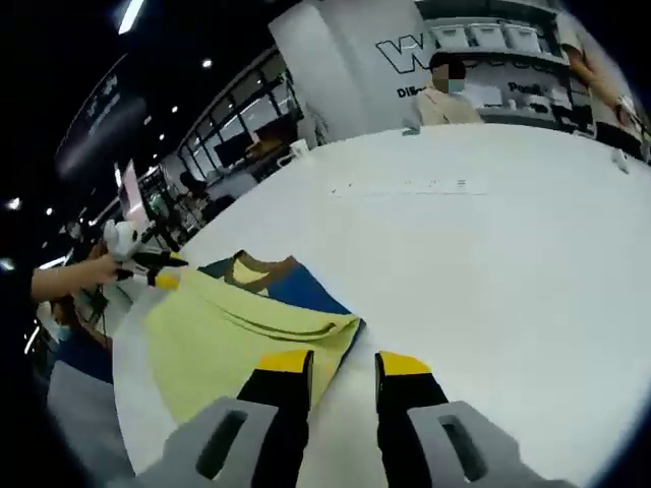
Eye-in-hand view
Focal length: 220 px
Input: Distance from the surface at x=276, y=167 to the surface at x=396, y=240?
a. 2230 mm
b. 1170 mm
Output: a
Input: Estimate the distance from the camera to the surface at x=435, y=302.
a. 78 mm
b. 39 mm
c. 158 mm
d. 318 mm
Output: c
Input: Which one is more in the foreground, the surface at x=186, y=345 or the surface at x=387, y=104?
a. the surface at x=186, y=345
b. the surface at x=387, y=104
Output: a
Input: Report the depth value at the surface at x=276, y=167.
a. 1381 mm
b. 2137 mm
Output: b
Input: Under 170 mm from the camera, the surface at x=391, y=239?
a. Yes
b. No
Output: b
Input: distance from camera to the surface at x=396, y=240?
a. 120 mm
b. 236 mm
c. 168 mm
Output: b
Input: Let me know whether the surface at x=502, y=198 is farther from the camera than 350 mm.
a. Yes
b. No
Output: b
